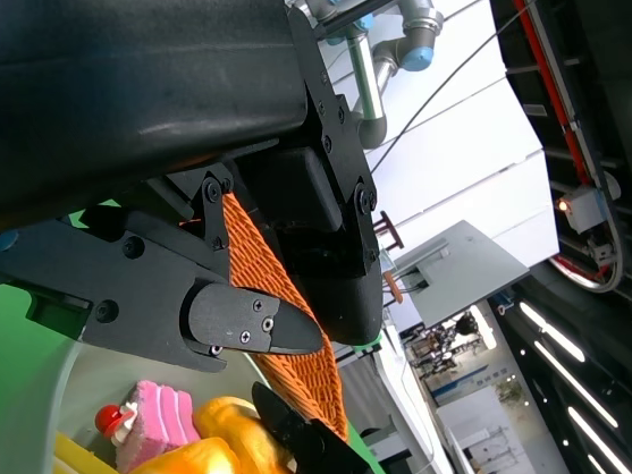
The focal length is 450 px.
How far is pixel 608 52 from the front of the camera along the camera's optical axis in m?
3.397

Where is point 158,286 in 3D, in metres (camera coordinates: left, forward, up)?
(0.040, 0.111, -0.012)

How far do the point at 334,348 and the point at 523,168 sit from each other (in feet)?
4.630

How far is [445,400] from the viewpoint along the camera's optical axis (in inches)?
224.00

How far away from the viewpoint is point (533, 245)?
87.56 inches

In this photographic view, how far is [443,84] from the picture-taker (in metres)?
1.729

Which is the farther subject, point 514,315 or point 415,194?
point 514,315

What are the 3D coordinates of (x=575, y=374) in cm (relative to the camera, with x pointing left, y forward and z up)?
(-327.3, 547.8, -173.6)

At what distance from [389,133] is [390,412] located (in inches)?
44.51

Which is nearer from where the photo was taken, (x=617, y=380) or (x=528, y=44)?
(x=528, y=44)

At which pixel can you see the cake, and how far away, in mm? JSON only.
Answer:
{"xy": [152, 415], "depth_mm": 210}

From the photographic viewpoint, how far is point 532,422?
5.588 metres

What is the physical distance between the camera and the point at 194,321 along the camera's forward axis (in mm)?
120

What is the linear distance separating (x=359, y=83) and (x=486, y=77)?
67.6cm

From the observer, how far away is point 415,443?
1207mm

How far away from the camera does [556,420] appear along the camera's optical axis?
563.6 cm

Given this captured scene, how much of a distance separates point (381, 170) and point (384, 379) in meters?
1.016

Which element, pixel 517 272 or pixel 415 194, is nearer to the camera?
pixel 517 272
